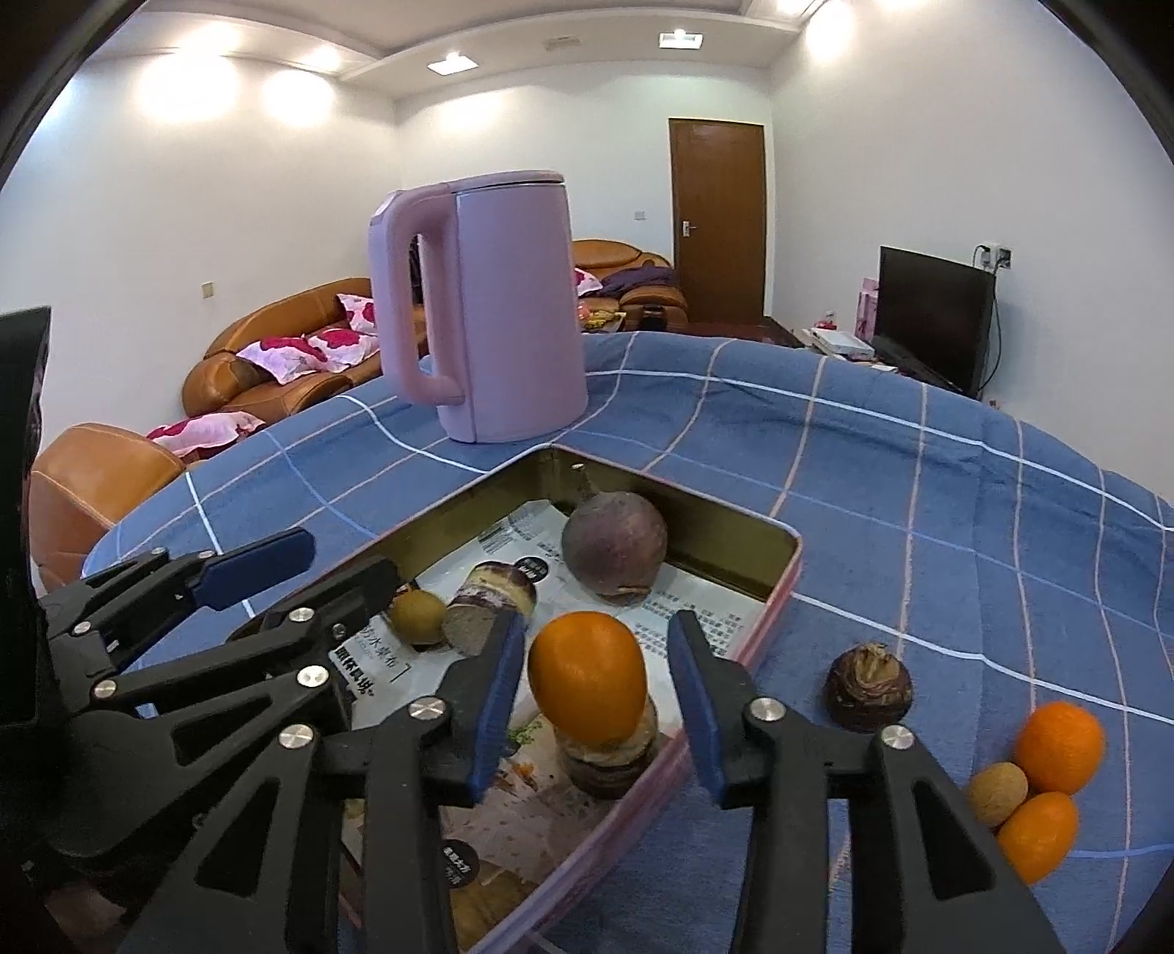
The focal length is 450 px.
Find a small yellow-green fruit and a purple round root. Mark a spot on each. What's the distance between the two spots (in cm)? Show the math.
Small yellow-green fruit: pixel (417, 615), depth ≈ 17.5 cm
Purple round root: pixel (615, 546), depth ≈ 18.6 cm
Gap across the image ≈ 8.8 cm
Depth gap = 18.6 - 17.5 = 1.1 cm
Straight-line distance = sqrt(gap across the image^2 + depth gap^2) = sqrt(8.8^2 + 1.1^2) = 8.9 cm
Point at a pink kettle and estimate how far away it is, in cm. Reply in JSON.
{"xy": [489, 301], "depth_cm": 29.9}
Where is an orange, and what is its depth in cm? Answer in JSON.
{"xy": [588, 676], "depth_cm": 10.3}
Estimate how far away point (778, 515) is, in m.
0.257
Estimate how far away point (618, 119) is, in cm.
294.6
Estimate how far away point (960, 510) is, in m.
0.230
